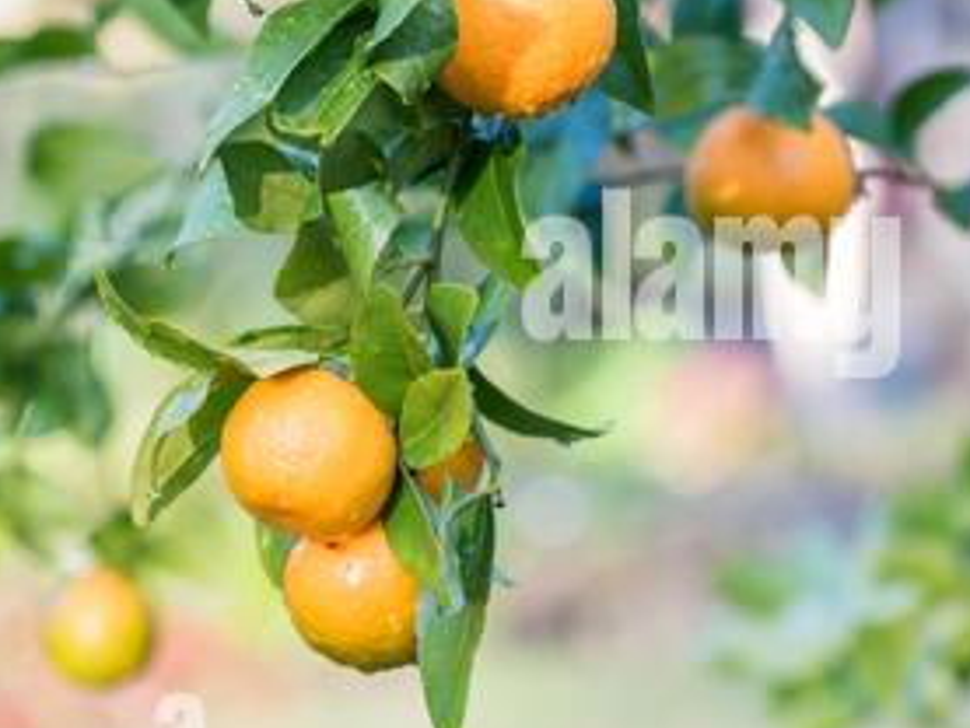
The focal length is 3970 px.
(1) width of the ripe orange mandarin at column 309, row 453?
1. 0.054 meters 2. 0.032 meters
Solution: 1
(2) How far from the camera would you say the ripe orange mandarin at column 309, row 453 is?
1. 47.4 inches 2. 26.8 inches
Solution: 1
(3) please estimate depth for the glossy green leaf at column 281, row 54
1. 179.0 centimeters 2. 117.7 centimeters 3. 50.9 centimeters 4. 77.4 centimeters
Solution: 2
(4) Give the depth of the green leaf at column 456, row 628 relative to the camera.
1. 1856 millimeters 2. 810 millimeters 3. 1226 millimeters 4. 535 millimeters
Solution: 3
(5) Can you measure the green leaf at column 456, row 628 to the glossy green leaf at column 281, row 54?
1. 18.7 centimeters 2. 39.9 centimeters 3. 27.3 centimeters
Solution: 1
